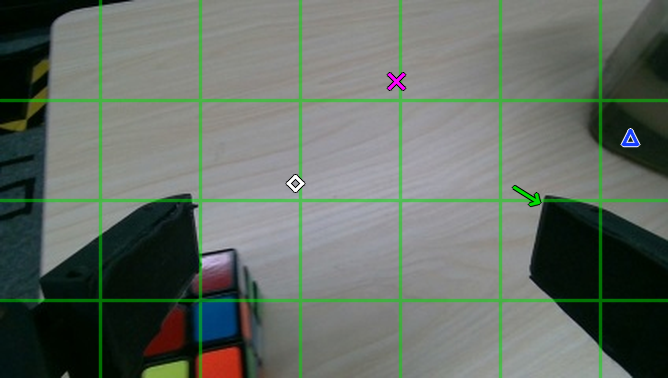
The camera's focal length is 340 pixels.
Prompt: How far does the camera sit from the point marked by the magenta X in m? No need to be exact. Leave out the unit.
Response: 0.29

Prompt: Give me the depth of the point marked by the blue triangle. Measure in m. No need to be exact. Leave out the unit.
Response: 0.24

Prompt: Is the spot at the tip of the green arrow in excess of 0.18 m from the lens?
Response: Yep.

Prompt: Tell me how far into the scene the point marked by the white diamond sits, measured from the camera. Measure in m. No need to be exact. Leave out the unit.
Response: 0.23

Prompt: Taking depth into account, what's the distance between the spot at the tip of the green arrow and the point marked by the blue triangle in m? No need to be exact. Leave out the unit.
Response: 0.09

